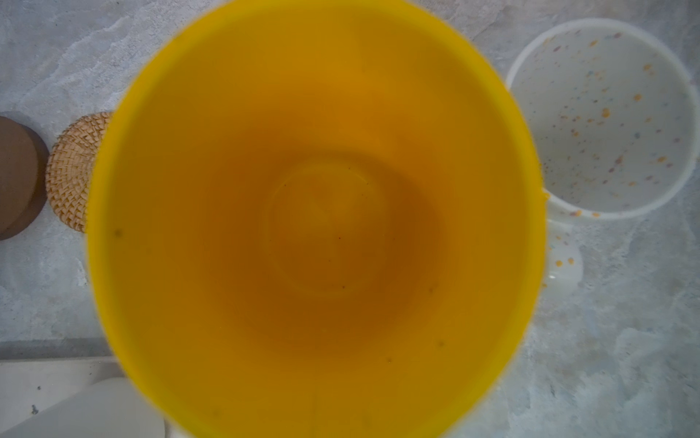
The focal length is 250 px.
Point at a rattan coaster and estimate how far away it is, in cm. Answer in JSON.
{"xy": [71, 158], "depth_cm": 22.8}
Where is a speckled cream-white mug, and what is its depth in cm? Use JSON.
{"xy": [603, 90], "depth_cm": 13.7}
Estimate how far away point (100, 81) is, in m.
0.240
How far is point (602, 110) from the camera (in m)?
0.143
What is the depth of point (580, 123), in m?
0.155
